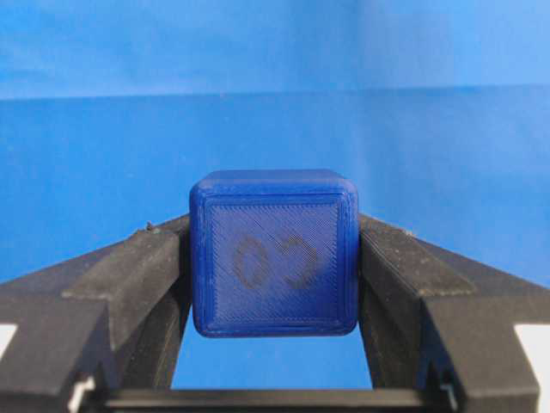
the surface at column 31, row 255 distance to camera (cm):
35
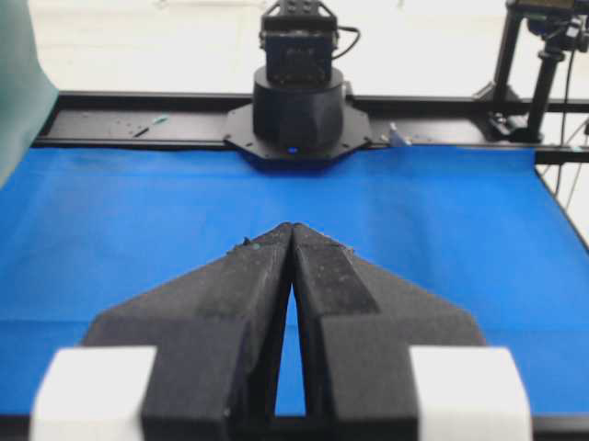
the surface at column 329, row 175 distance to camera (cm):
75
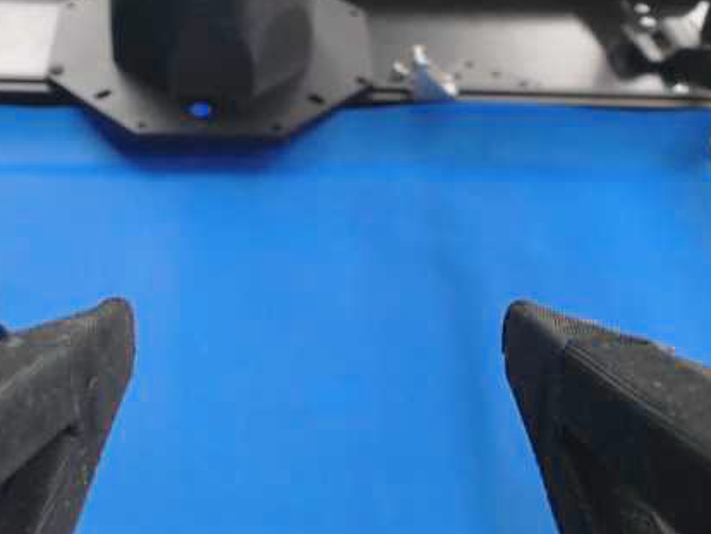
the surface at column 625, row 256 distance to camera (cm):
62
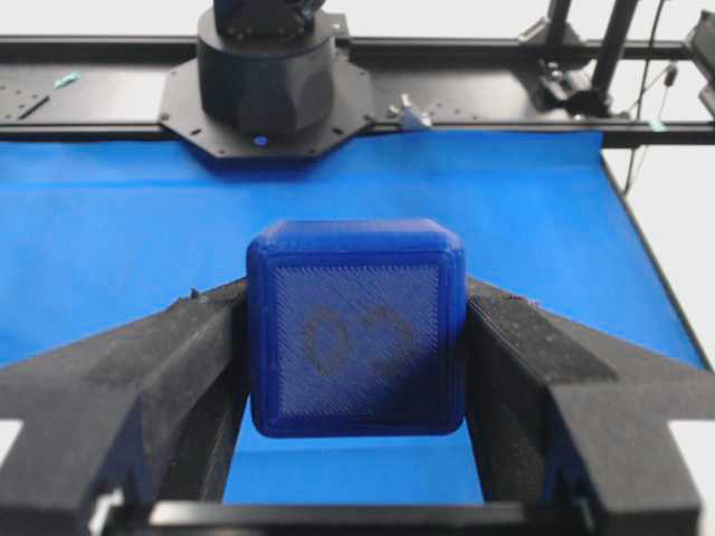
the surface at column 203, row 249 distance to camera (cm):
56
